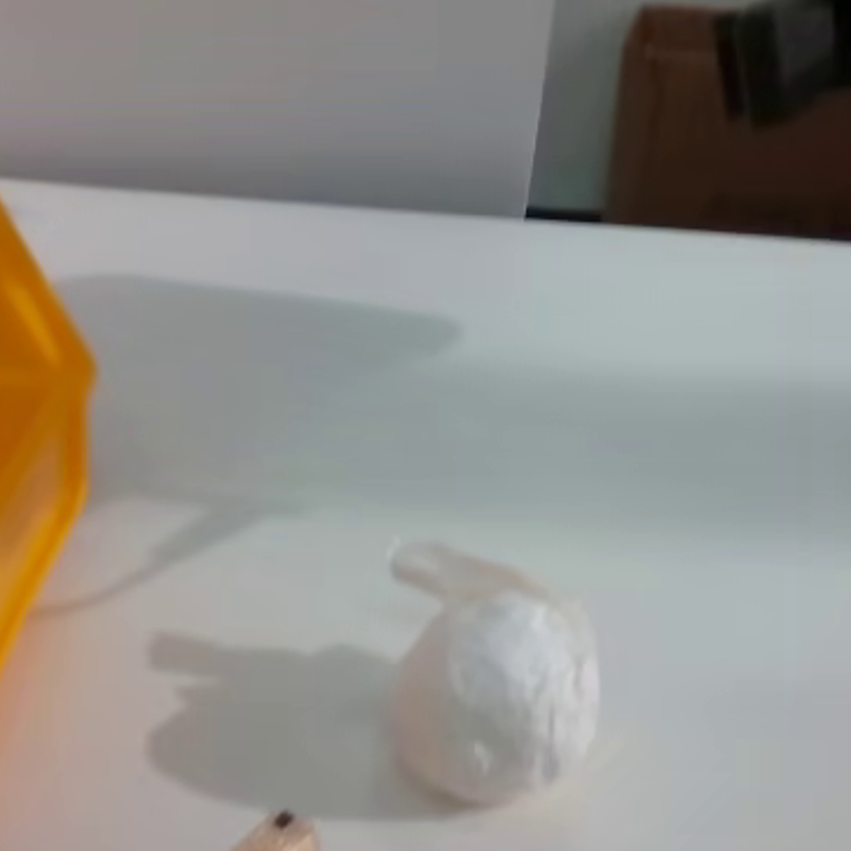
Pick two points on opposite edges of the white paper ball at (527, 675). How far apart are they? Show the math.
True size ≈ 4.9 cm
Endpoints: (394, 674), (600, 677)
Apparent size = √((600 - 394)² + (677 - 674)²) = 206 px
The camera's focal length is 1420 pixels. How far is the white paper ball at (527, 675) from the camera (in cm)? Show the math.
Distance from the camera = focal length × true size / apparent size = 1420 × 4.9 / 206 = 33.8 cm
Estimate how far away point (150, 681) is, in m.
0.375
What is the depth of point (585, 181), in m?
2.720
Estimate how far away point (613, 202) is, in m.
2.599
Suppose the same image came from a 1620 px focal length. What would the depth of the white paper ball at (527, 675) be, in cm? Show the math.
Distance from the camera = focal length × true size / apparent size = 1620 × 4.9 / 206 = 38.5 cm
